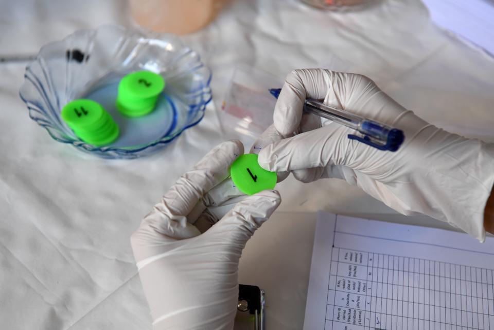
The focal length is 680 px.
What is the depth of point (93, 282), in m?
0.692
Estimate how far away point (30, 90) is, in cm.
77.6
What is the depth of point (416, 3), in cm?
96.3
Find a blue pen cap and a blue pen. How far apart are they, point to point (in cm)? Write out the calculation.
Blue pen cap: pixel (380, 136), depth ≈ 61.8 cm
Blue pen: pixel (355, 123), depth ≈ 64.3 cm
Offset in the image plane ≈ 2.3 cm
Depth offset = 64.3 − 61.8 = 2.5 cm
Total distance = √(offset in the image plane² + depth offset²) = √(2.3² + 2.5²) = 3.4 cm
